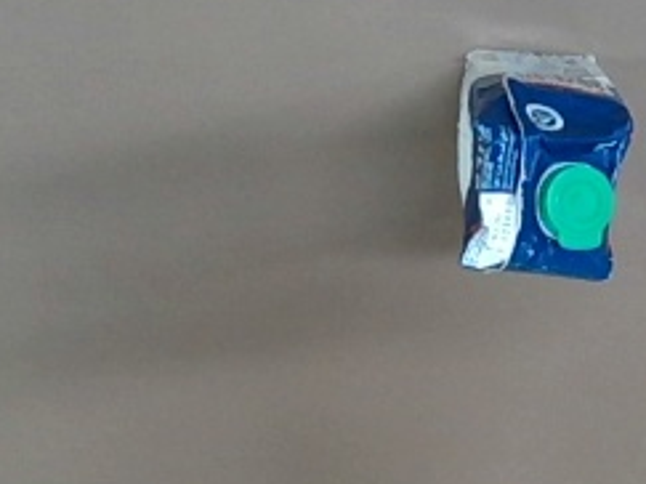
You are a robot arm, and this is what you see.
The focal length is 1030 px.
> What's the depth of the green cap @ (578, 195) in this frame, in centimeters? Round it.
42 centimeters
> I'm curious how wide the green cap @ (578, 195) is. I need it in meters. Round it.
0.03 meters
